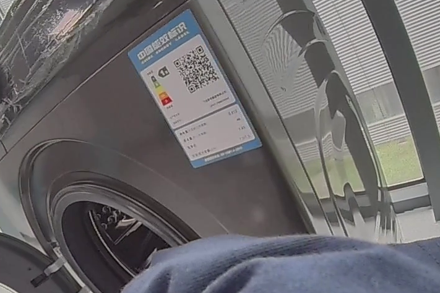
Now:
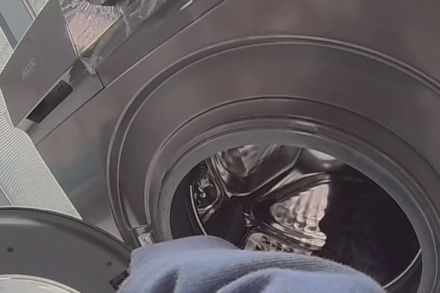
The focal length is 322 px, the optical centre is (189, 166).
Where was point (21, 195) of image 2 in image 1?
hidden
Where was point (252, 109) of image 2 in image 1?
[85, 178]
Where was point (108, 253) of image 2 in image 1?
[30, 261]
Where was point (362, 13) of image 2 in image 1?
[115, 130]
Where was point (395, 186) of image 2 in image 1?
[172, 240]
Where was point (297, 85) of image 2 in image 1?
[101, 168]
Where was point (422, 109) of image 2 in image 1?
[170, 192]
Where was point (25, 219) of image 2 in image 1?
out of view
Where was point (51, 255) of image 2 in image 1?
out of view
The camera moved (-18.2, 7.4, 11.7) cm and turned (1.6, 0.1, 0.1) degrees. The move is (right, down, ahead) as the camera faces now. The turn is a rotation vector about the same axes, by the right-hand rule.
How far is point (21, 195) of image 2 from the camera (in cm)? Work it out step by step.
Same point in image 1: hidden, so can't triangulate
Depth ~ 230.3 cm
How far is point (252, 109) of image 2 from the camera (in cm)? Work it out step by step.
Same point in image 1: (85, 178)
Lens distortion: small
With the camera's turn undone = (85, 178) rotated by (-1.6, -0.1, -0.1) degrees = (84, 187)
Shift in x = 84 - 252 = -168 px
Pixels from centre = 84 - 189 = -105 px
Depth = (focal length * move right - pixels from centre * move ahead) / shift = (322 * (-18.2) - (-105) * 11.7) / (-168) = (-5860.4 - (-1228.5)) / (-168) = -4631.9 / (-168) = 27.6 cm
